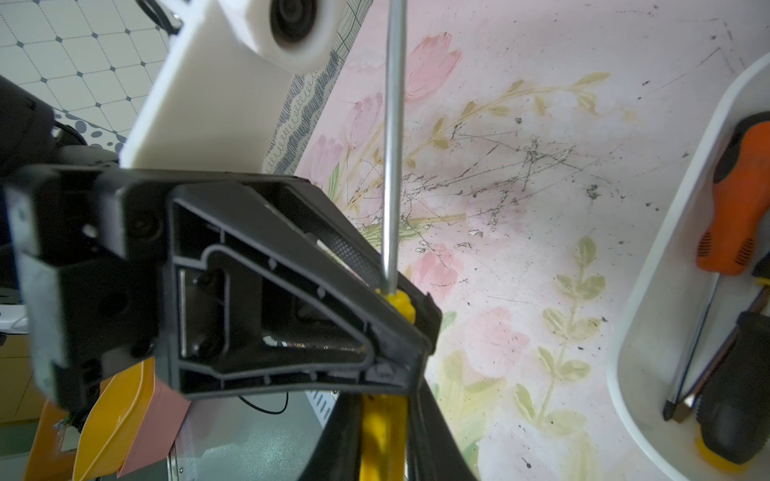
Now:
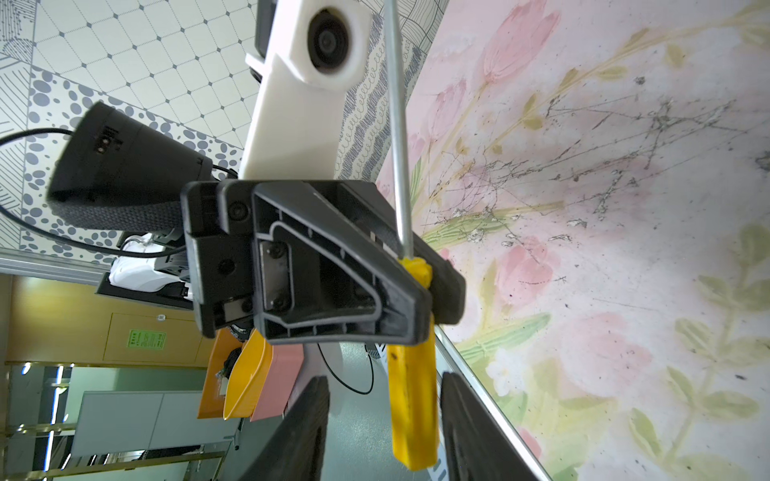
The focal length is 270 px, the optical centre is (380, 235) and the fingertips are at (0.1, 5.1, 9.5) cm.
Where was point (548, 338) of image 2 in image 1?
[455, 333]
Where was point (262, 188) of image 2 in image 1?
[188, 195]
